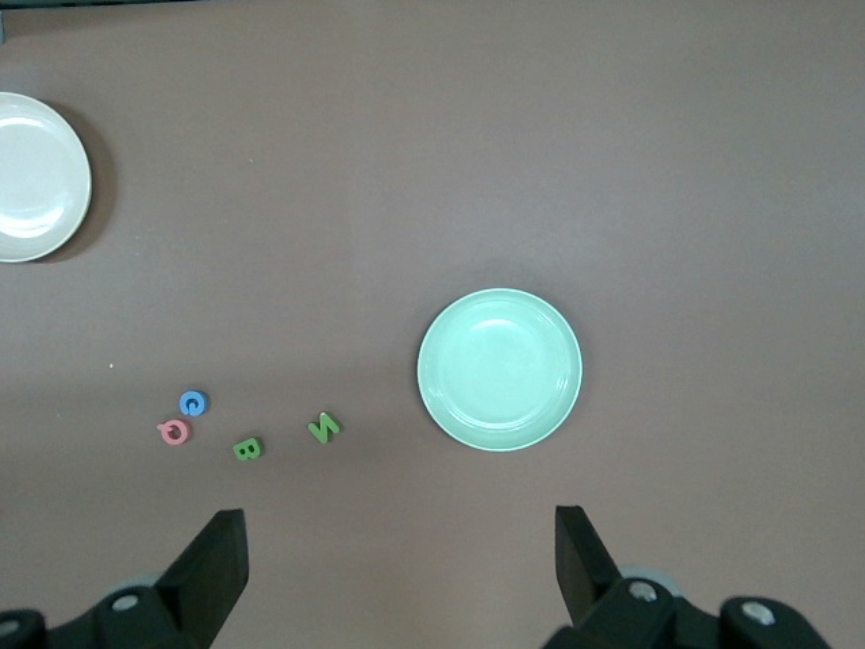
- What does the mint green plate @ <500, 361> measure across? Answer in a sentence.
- The true width of the mint green plate @ <500, 361> is 197 mm.
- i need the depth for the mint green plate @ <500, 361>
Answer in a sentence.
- In camera coordinates, the mint green plate @ <500, 361> has a depth of 648 mm.
